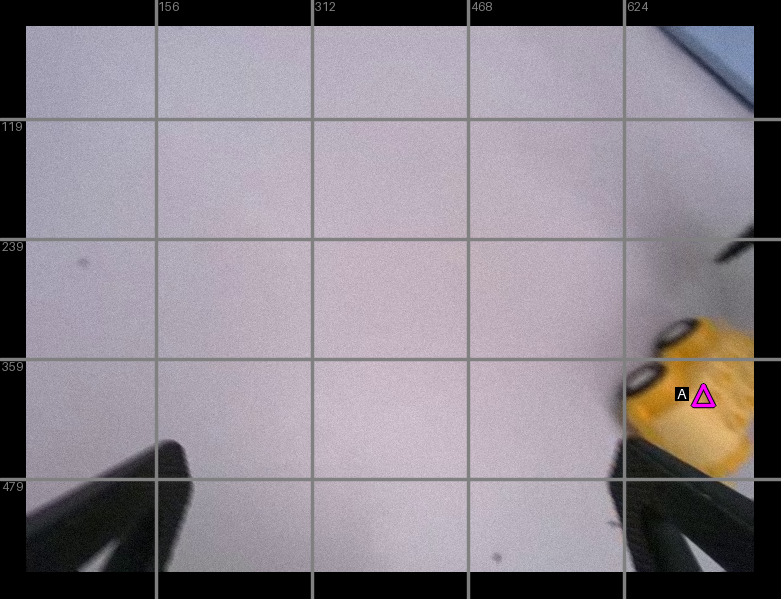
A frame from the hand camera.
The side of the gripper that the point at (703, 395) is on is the right.
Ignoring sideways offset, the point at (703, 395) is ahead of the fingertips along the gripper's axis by 11.0 cm.
